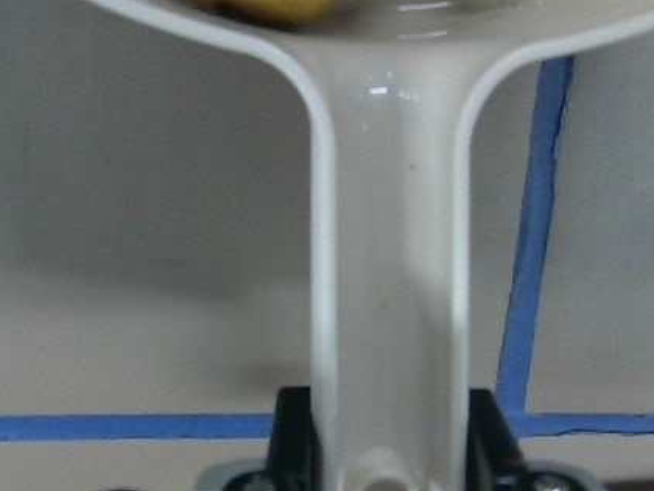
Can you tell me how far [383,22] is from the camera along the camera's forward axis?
0.178 metres

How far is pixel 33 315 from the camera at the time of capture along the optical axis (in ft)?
0.698

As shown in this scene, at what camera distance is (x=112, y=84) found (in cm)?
19.8

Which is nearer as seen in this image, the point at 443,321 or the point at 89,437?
the point at 443,321

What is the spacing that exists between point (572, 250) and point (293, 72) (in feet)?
0.386

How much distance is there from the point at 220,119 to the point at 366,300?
0.085 meters

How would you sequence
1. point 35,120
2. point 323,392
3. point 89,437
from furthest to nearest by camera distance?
point 89,437 > point 35,120 > point 323,392

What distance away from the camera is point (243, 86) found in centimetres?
20.0

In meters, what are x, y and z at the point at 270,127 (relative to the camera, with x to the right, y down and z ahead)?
(-0.016, -0.033, 0.203)

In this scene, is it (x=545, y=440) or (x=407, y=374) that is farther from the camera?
(x=545, y=440)

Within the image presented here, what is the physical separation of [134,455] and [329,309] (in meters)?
0.121

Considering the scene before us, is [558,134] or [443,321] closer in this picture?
[443,321]

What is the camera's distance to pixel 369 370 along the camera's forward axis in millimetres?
140

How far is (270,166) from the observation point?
0.674 feet

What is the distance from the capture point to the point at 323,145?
5.39 inches

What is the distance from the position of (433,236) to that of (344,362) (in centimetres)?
3.0

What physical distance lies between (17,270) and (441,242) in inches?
5.22

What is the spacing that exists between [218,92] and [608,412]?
157 mm

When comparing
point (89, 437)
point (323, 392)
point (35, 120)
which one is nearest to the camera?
point (323, 392)

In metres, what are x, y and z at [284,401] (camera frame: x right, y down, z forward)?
(-0.008, 0.030, 0.138)

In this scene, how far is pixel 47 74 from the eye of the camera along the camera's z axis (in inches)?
7.72

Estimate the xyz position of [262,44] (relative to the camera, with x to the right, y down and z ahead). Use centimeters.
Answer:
(-1.3, -4.0, 14.3)

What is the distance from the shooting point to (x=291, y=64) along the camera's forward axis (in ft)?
0.452
